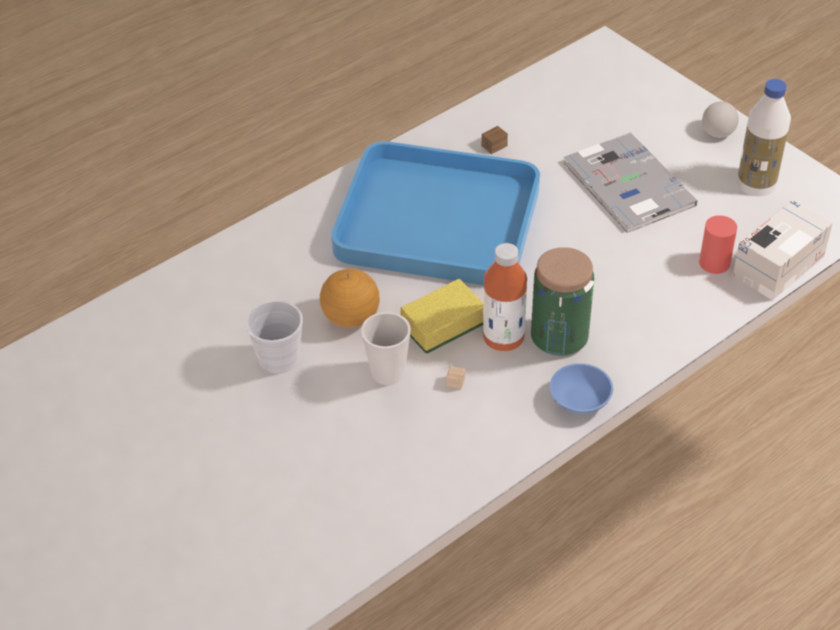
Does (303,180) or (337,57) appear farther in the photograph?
(337,57)

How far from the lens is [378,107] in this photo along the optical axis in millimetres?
3363

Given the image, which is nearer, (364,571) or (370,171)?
(364,571)

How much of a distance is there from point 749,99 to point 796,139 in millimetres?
166

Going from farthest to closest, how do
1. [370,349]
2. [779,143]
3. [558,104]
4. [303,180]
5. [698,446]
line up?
[303,180], [698,446], [558,104], [779,143], [370,349]

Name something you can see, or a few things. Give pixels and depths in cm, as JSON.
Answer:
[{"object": "sponge", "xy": [443, 316], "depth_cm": 202.4}, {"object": "bottle", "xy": [764, 141], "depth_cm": 216.2}]

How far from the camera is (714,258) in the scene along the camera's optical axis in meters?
2.10

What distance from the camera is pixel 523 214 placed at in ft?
7.27

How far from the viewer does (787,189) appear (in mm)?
2249

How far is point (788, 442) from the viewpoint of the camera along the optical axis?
2677 mm

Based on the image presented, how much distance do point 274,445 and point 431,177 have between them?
1.840 ft

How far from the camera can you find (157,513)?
185.1 centimetres

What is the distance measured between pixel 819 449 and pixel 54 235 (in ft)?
5.25

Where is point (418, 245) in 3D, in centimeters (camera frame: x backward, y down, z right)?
(-217.2, -10.2, -0.2)

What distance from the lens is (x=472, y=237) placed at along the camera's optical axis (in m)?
2.18

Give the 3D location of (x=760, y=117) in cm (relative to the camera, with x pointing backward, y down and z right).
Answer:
(-214.5, -28.7, 49.6)

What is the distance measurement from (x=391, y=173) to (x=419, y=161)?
0.05 meters

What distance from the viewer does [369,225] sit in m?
2.20
